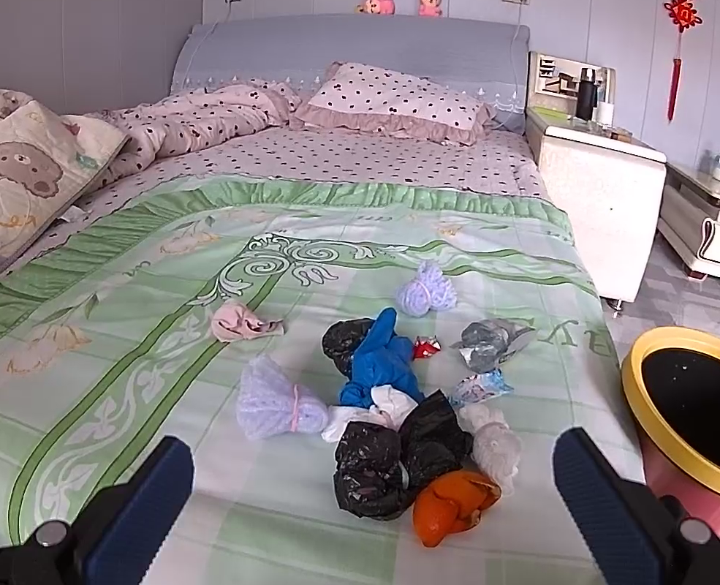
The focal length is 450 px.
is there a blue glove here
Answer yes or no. yes
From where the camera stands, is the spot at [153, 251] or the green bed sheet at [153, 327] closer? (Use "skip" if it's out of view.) the green bed sheet at [153, 327]
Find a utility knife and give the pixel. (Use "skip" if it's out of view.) skip
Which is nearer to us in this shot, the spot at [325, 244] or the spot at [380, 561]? the spot at [380, 561]
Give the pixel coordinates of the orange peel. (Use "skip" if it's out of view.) [449, 510]
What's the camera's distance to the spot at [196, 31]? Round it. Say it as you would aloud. ninety-four inches
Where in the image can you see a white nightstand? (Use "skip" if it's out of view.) [599, 188]
